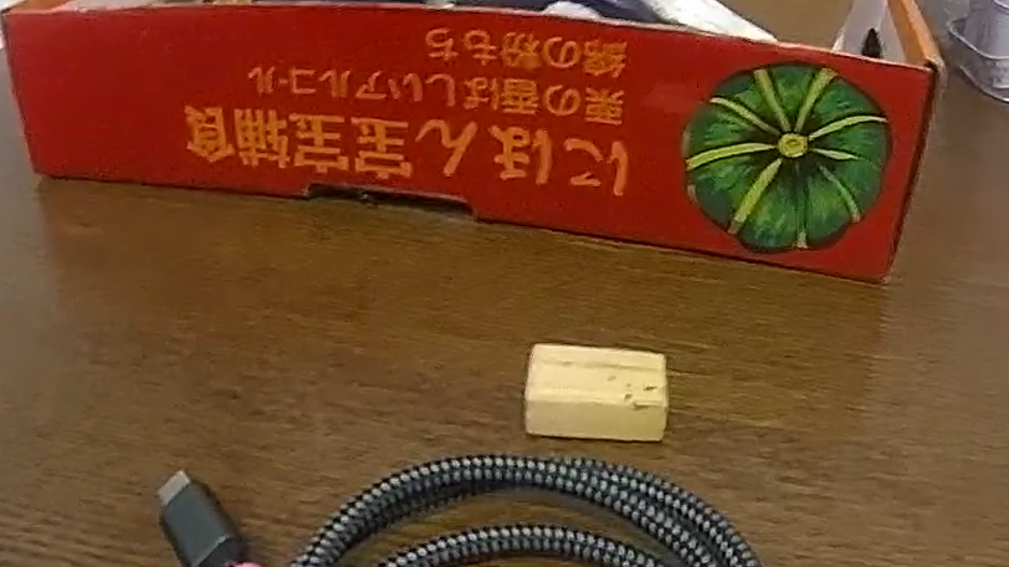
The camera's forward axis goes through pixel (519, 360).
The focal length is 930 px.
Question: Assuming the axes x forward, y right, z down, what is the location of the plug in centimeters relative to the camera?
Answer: (14.6, -5.1, 2.2)

